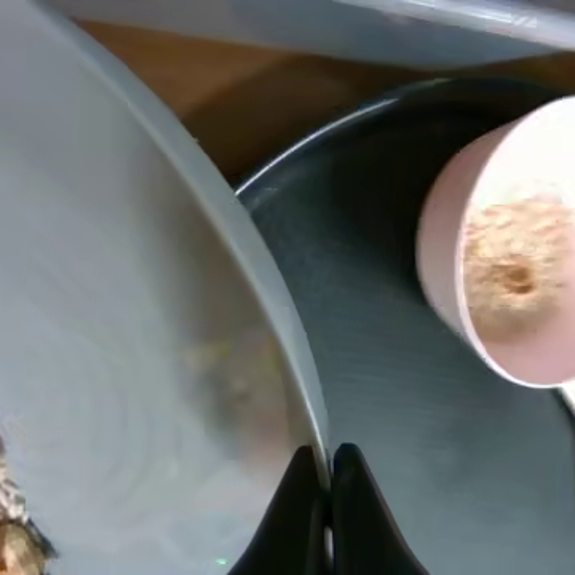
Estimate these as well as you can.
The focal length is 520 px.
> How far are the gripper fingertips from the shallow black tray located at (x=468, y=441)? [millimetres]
197 mm
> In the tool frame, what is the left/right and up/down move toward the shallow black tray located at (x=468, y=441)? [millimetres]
71 mm right; 120 mm down
